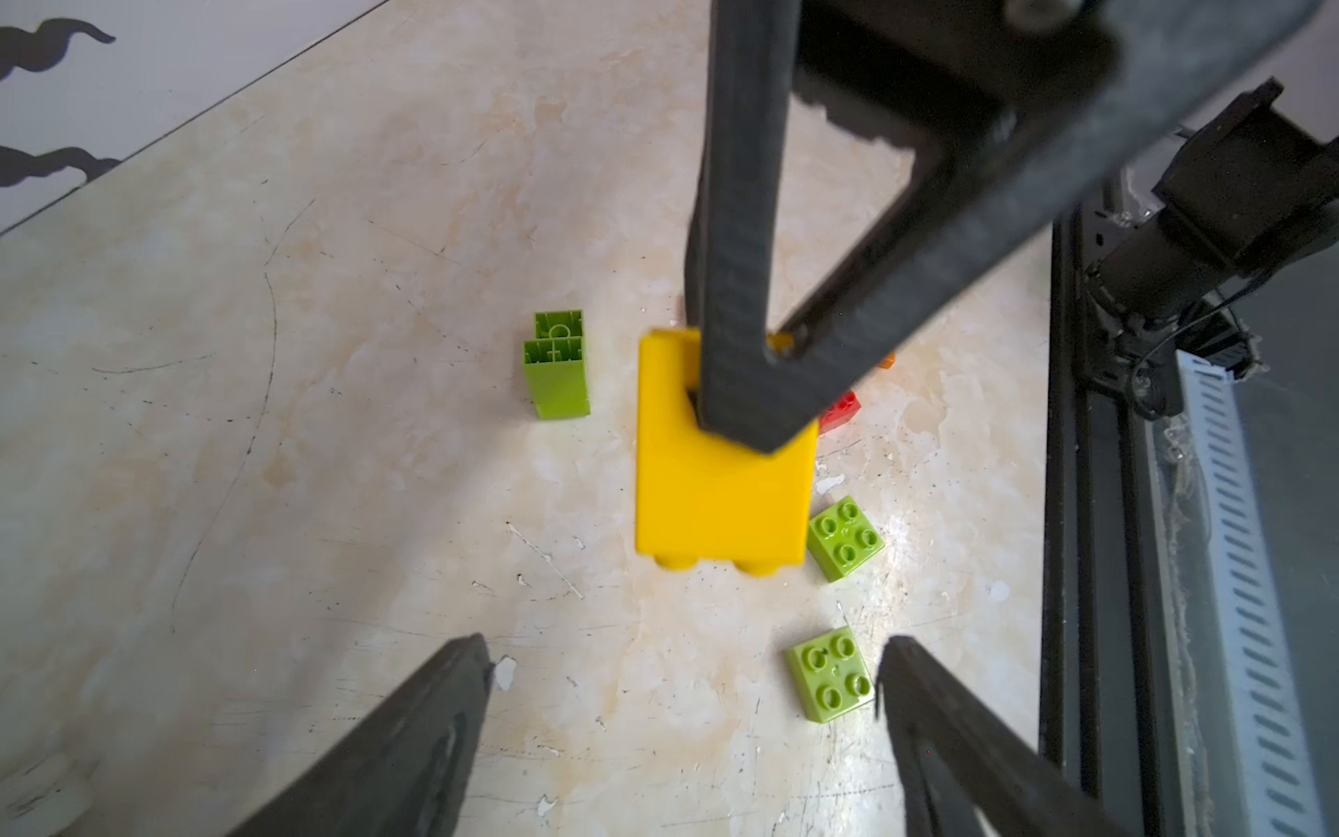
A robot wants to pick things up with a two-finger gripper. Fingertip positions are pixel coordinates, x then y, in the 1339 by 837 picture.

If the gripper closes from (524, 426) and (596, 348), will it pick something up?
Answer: Yes

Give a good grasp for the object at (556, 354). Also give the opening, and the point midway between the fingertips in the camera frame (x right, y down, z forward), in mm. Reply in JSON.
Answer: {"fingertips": [[516, 386], [603, 382]], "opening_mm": 49, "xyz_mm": [-66, -10, 270]}

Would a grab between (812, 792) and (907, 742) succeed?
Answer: No

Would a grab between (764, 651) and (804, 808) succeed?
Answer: No

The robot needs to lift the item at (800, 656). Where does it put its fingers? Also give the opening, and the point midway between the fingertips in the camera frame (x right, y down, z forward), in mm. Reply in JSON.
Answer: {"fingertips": [[777, 694], [868, 653]], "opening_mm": 54, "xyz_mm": [76, 130, 238]}

